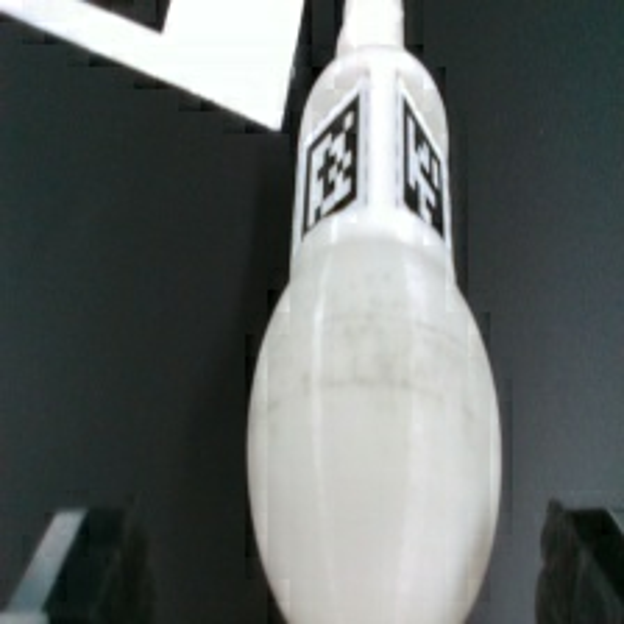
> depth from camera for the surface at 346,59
4.7in.
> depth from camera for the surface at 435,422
3.2in.
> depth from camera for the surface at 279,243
6.0in.
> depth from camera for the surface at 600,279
6.2in.
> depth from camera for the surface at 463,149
6.5in.
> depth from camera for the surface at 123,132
6.3in.
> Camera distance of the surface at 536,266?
6.2in.
